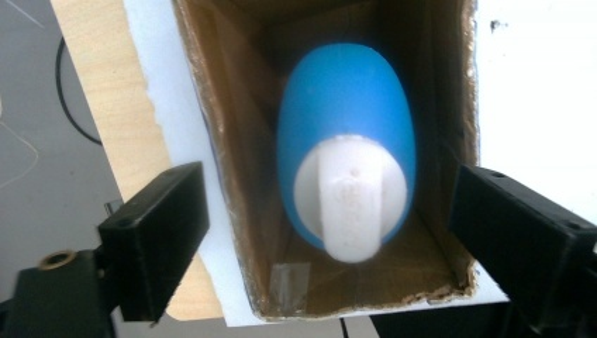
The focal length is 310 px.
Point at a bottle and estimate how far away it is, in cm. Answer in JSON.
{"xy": [347, 157], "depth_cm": 8.4}
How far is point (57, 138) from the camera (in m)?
1.061
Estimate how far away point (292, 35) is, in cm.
25.8
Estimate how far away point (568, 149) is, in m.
0.257
